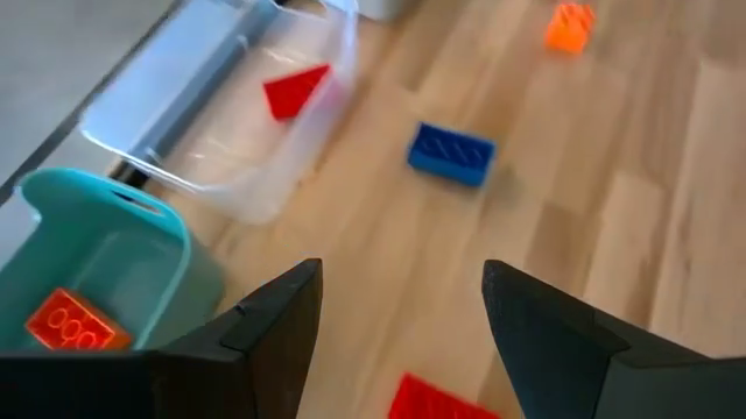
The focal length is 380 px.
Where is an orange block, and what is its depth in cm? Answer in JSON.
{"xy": [574, 19], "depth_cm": 34.3}
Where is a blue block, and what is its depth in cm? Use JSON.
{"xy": [451, 155], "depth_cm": 29.3}
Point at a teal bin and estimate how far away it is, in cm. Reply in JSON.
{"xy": [112, 249], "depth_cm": 29.9}
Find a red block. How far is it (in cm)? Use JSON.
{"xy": [423, 402], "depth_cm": 23.9}
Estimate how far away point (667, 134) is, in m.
0.308
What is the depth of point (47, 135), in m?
1.493
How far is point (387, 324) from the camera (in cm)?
26.6
